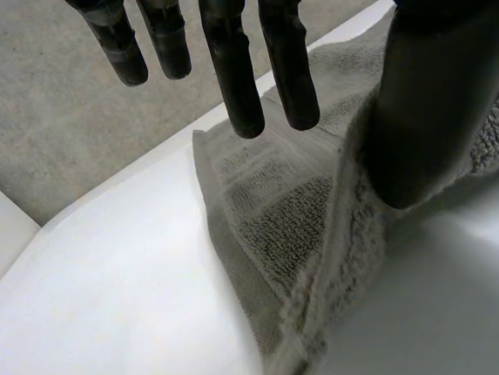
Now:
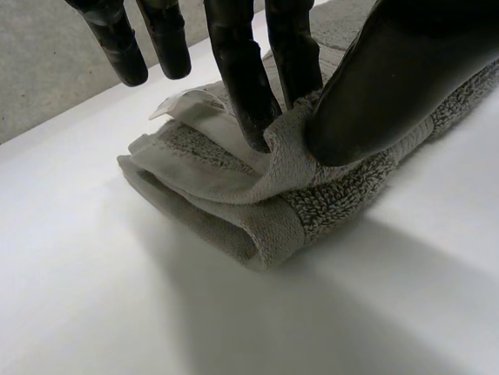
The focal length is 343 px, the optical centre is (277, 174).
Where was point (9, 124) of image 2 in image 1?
[203, 100]
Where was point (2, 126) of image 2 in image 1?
[198, 102]
